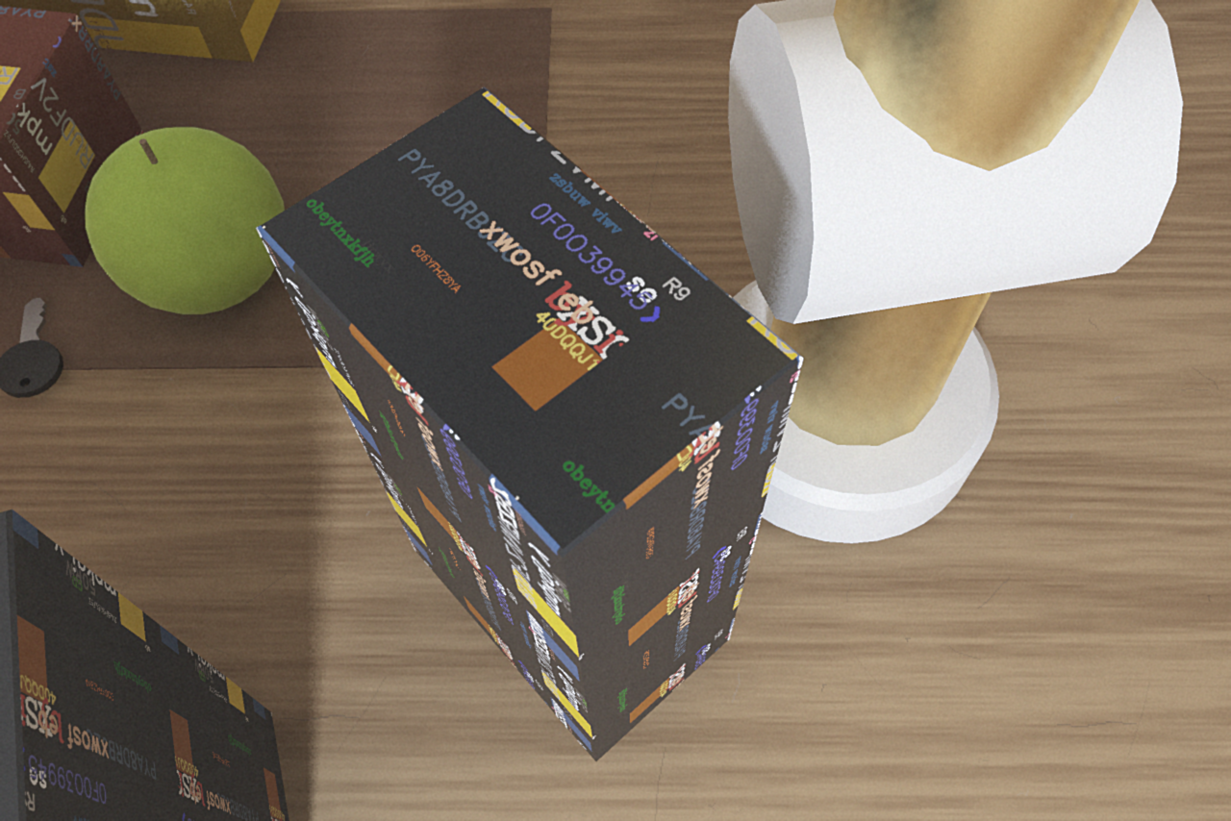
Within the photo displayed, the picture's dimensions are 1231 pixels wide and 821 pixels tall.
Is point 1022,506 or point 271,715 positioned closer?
point 271,715

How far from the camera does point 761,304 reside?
0.371 metres

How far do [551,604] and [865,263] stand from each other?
10.4 centimetres

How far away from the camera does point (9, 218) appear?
40.3cm

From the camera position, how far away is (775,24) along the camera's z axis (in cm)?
23.1

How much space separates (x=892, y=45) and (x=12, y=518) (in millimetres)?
195

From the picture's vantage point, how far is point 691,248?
428 mm

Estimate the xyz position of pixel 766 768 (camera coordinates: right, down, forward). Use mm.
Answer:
(47, 113, 326)

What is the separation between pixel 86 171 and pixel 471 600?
0.821ft

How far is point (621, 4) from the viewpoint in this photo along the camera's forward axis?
1.647 ft

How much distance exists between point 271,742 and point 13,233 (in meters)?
0.234

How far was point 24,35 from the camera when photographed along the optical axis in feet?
1.296

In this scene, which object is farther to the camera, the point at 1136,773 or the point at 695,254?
the point at 695,254

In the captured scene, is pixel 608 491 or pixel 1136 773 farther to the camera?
pixel 1136 773

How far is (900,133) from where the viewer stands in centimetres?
22.3

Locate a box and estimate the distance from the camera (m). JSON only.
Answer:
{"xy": [544, 403], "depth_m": 0.189}

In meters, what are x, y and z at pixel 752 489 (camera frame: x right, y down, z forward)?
(0.031, 0.018, 0.234)

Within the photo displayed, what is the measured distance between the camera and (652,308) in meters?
0.199
